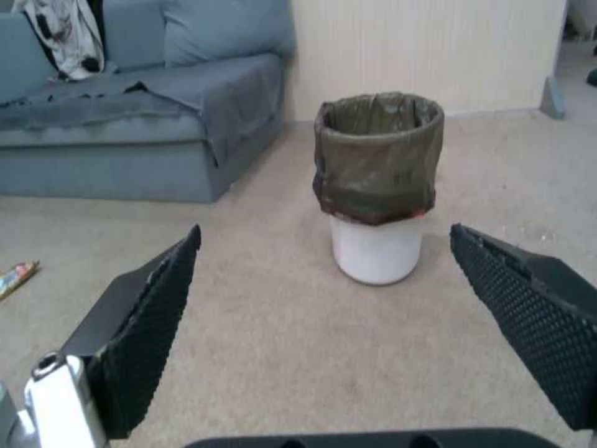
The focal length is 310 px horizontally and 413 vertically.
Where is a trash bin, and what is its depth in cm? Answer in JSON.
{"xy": [378, 142], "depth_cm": 52.1}
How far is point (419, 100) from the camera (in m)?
0.649
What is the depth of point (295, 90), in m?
1.614
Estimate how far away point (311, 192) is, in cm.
102.2
